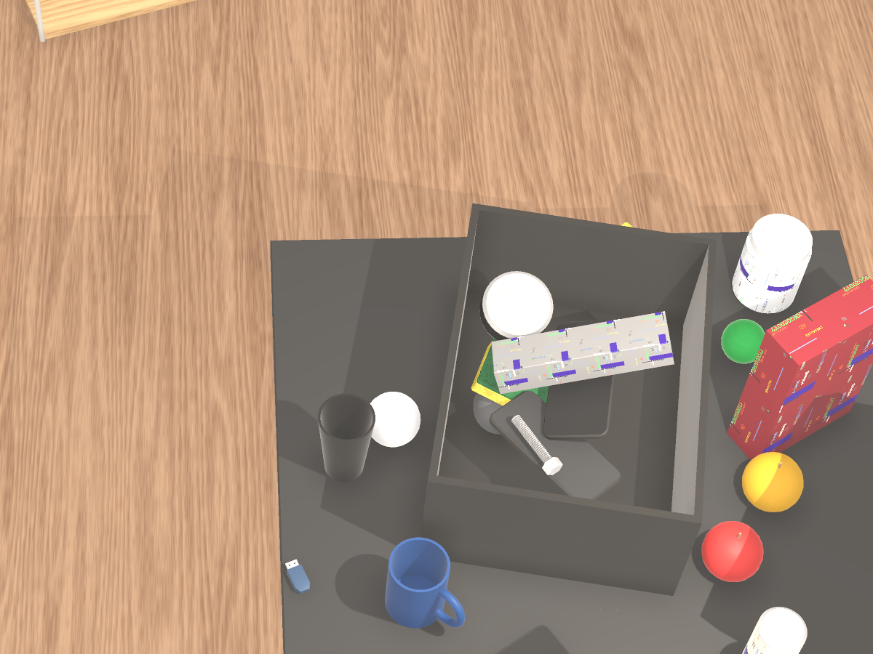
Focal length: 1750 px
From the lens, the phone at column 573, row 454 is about 2.01 metres away.
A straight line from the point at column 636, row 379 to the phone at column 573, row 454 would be 0.22 metres long.
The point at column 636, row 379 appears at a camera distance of 2.20 metres.
